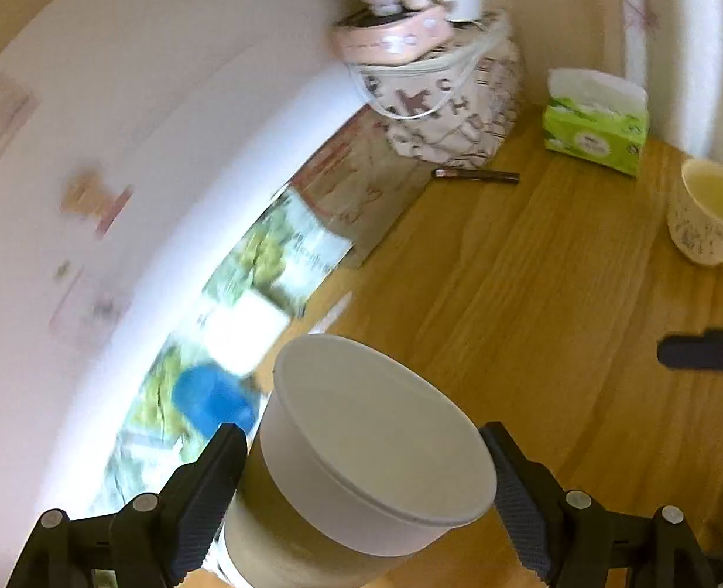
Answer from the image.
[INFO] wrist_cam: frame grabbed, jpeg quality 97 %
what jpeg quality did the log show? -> 97 %
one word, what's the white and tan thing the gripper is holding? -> Cup
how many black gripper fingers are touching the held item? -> two
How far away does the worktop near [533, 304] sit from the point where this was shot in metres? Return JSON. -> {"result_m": 0.334}
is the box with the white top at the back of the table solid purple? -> no, it's green and white
